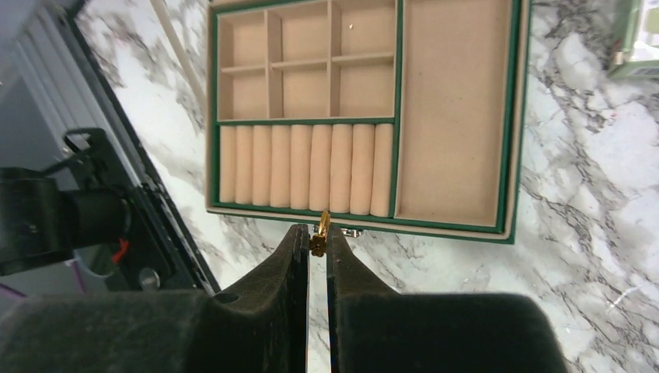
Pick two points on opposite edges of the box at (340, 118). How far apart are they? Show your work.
Actual span ≈ 22.3 cm
Edge pixels: (207, 116), (521, 121)
Span in pixels = √((521 - 207)² + (121 - 116)²) = 314 px
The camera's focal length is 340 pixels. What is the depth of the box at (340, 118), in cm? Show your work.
Distance from the camera = focal length × actual span / span in pixels = 340 × 22.3 / 314 = 24.1 cm
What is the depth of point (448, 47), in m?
0.22
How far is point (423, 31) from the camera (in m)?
0.22
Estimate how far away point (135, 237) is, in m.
0.39
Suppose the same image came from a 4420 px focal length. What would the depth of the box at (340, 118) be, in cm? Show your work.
Distance from the camera = focal length × actual span / span in pixels = 4420 × 22.3 / 314 = 313.9 cm
